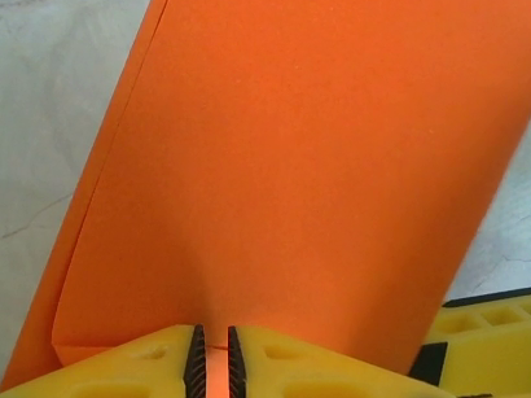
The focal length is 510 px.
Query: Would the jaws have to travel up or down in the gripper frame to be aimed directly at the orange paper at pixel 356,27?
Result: up
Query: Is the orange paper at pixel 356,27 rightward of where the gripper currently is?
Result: yes
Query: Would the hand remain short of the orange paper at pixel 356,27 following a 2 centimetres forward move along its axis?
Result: yes
